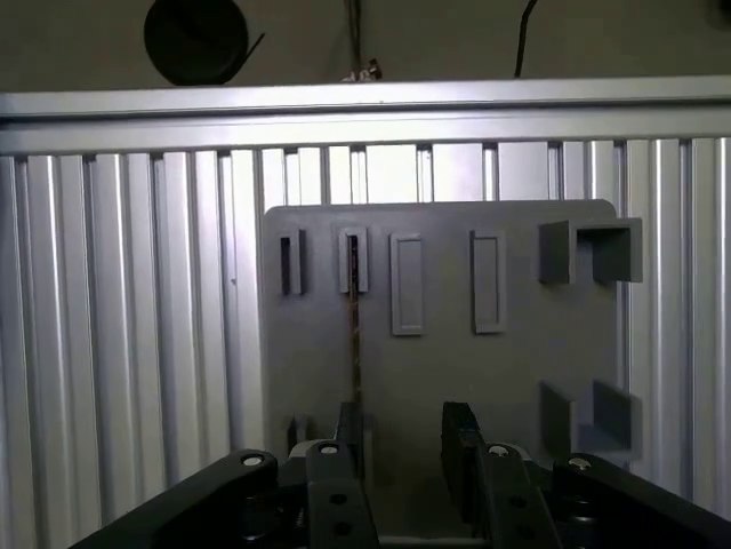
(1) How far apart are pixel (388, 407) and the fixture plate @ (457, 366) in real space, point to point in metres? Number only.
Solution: 0.047
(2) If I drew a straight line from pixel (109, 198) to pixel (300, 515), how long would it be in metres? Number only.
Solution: 0.234
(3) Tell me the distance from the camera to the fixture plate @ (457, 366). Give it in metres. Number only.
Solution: 0.264
